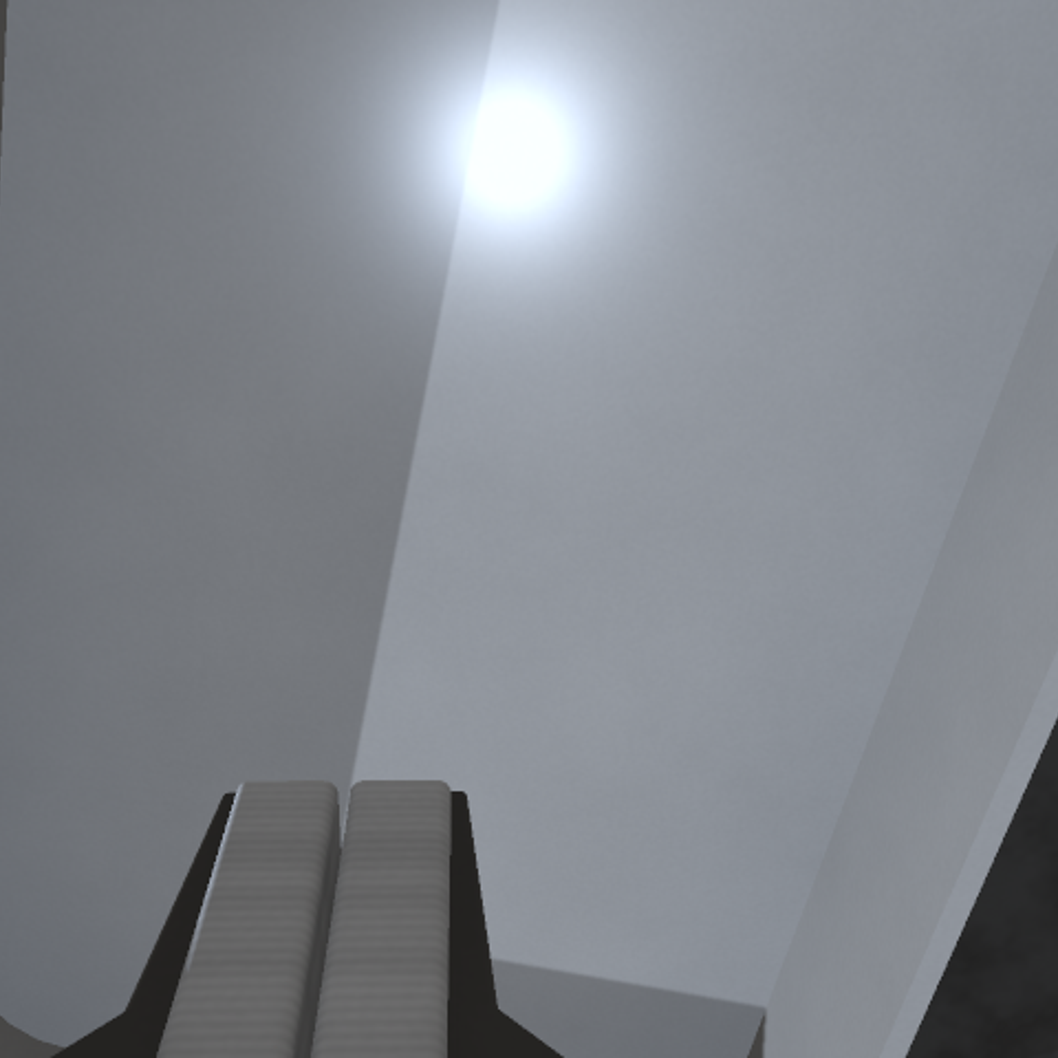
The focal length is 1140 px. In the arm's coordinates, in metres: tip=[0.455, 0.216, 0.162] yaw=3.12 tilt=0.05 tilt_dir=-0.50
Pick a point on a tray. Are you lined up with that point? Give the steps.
Tray: at (477, 474)
Spot straight below the gripper: (413, 568)
Error right in the picture ~ 0.009 m
Error up in the picture ~ 0.014 m
Picture right, in the arm's axes = (cos(yaw), sin(yaw)) = (cos(3.12), sin(3.12)) = (-1.000, 0.022)
Picture up, in the arm's axes = (-sin(yaw), cos(yaw)) = (-0.022, -1.000)
Move = error right * picture right + error up * picture up = 0.009 * (-1.000, 0.022) + 0.014 * (-0.022, -1.000) = (-0.009, -0.014) m
Target = tip + move = (0.455, 0.216) + (-0.009, -0.014) = (0.446, 0.202) m
Distance to move = sqrt((-0.009)**2 + (-0.014)**2) = 0.017 m
Lined up (within 0.02 m)? 0.017 < 0.02, so yes
